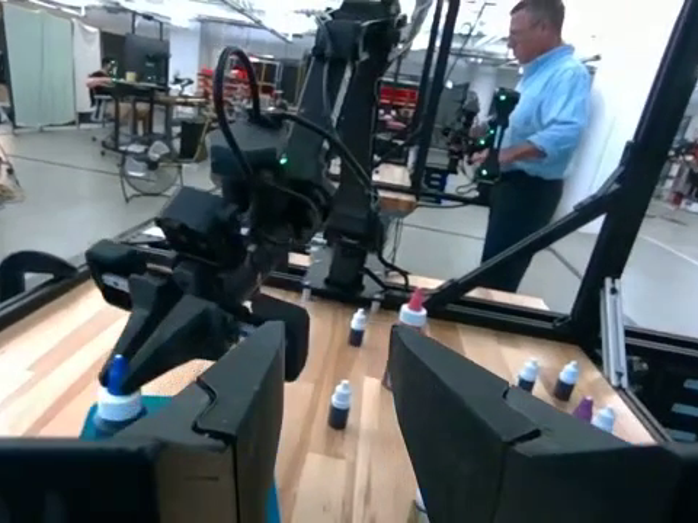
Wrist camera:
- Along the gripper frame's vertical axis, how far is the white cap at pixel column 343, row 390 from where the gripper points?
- down by 212 mm
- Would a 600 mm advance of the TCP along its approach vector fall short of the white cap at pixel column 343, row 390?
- no
